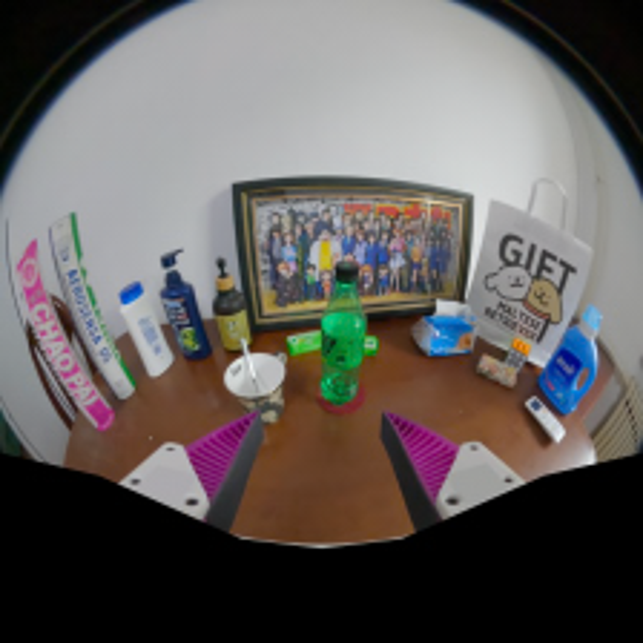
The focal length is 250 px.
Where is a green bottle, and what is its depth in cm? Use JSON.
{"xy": [343, 320], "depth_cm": 32.3}
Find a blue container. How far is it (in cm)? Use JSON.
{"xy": [179, 302], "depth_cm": 43.1}
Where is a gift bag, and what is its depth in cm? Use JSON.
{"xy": [529, 277], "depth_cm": 42.3}
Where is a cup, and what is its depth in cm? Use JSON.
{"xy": [265, 397], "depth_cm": 33.9}
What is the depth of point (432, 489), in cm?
7.1
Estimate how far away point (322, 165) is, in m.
0.509
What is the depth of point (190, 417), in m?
0.389
